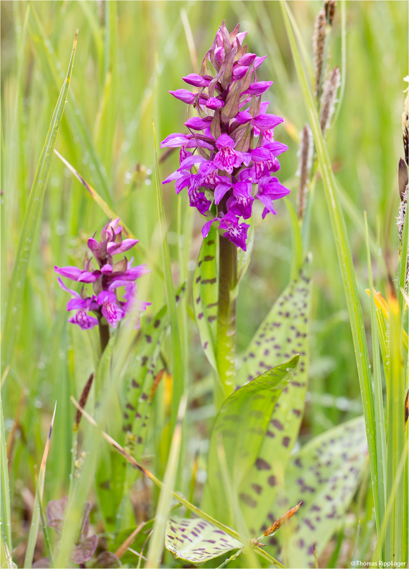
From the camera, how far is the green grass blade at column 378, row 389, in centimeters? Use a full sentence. The camera is separated from the green grass blade at column 378, row 389 by 18.2 cm.
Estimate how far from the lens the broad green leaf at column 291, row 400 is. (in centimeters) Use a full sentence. The broad green leaf at column 291, row 400 is at a depth of 23.7 cm.
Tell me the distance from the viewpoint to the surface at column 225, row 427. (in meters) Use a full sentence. Measured from the camera, the surface at column 225, row 427 is 0.222 m away.
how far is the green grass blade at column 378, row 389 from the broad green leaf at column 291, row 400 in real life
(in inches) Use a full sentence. The distance of the broad green leaf at column 291, row 400 from the green grass blade at column 378, row 389 is about 2.4 in.
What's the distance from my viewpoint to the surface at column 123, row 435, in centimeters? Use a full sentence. From the viewpoint of this photo, the surface at column 123, row 435 is 23.9 cm away.
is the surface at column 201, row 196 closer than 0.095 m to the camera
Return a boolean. False
